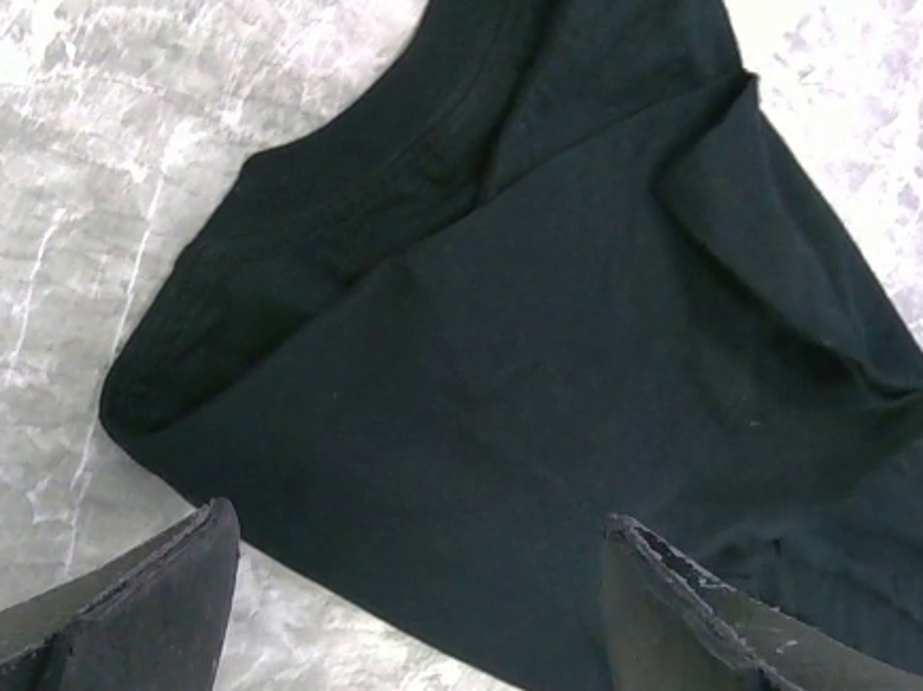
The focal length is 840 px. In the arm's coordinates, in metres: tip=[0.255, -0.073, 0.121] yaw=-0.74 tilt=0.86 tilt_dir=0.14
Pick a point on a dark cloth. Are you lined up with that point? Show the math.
Dark cloth: at (545, 296)
Where the gripper would land if it went straight down: (224, 422)
Gap right in the image ~ 0.115 m
Gap up in the image ~ 0.028 m
Image right, in the arm's axes = (cos(yaw), sin(yaw)) = (cos(-0.74), sin(-0.74)) = (0.738, -0.674)
Image up, in the arm's axes = (-sin(yaw), cos(yaw)) = (0.674, 0.738)
Move = gap right * image right + gap up * image up = 0.115 * (0.738, -0.674) + 0.028 * (0.674, 0.738) = (0.104, -0.057) m
Goal = tip + move = (0.255, -0.073) + (0.104, -0.057) = (0.359, -0.130) m
Length of the move = sqrt(0.104**2 + (-0.057)**2) = 0.119 m
Lined up (within 0.02 m)? 0.119 >= 0.02, so no
